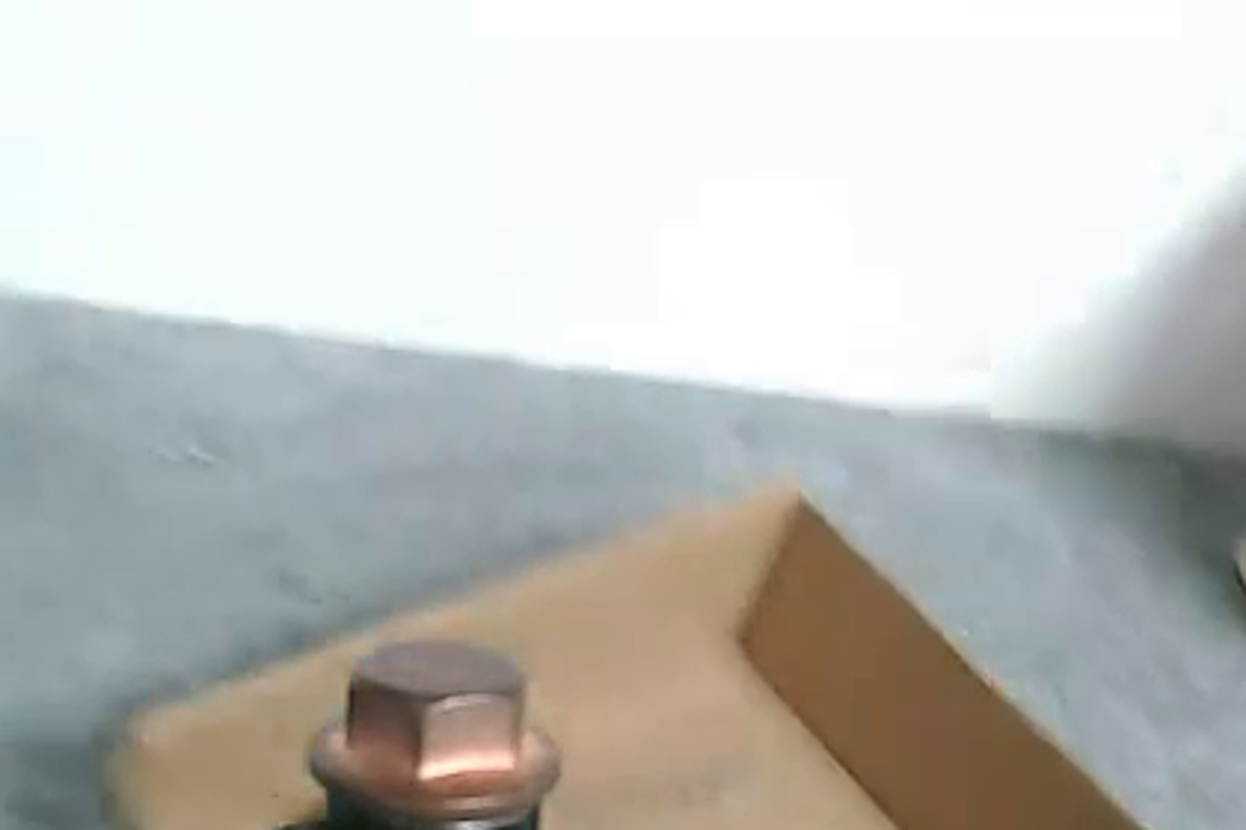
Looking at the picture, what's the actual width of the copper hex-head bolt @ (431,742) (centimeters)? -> 1.8 cm
